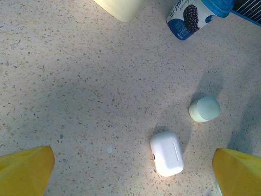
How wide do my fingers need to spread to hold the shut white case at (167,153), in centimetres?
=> 4.2
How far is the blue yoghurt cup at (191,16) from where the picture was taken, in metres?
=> 0.293
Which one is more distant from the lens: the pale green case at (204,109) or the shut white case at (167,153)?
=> pale green case
